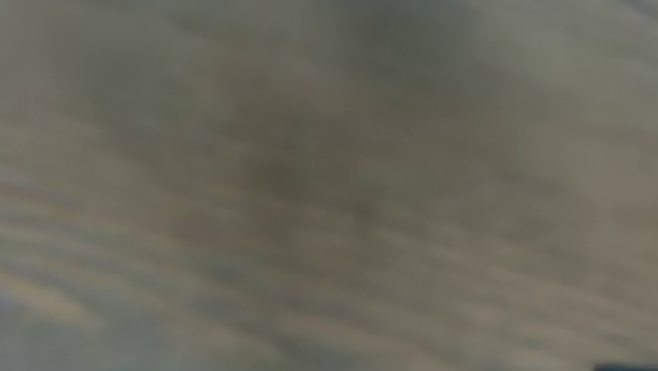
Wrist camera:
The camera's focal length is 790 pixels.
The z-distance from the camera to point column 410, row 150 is 0.385 m.
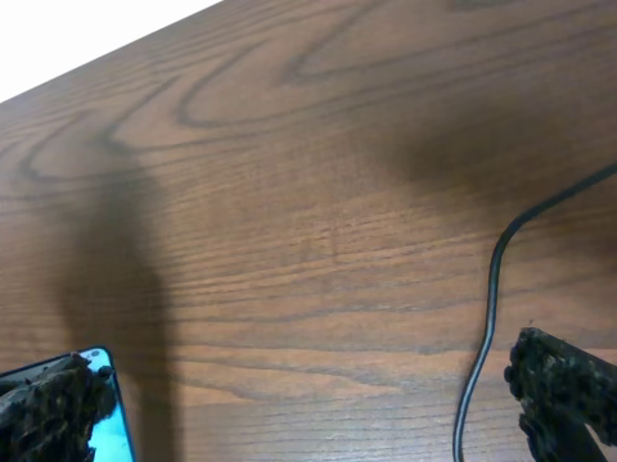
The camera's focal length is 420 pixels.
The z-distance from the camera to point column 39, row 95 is 0.450 m.
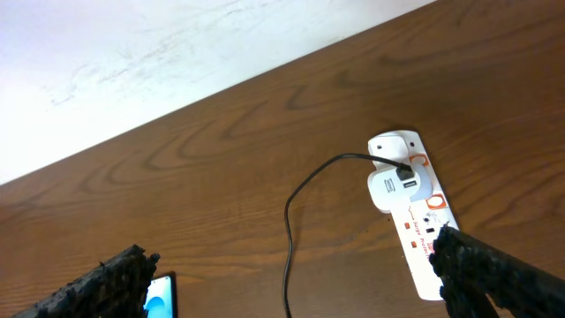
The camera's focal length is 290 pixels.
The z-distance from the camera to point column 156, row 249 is 0.513 m.
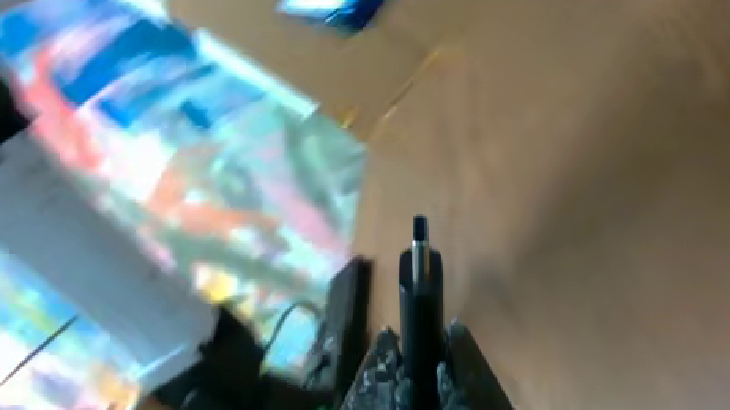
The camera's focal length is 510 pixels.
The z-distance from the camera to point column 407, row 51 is 0.829 m.
